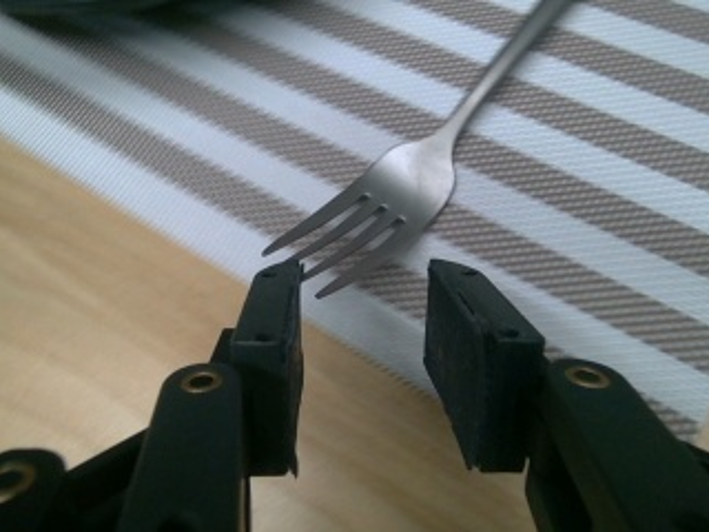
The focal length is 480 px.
the striped mat at column 632, row 167 distance from viewpoint: 13.4 centimeters.
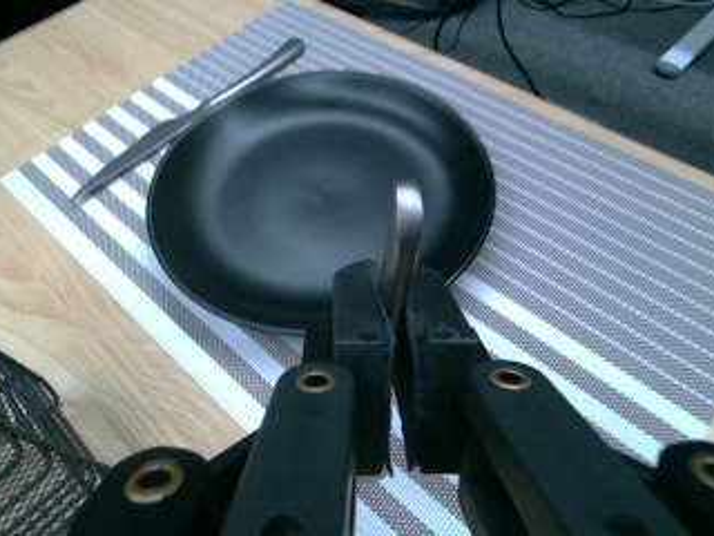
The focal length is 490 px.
the black plate at column 306, row 190 distance from viewpoint: 31.9 centimeters.
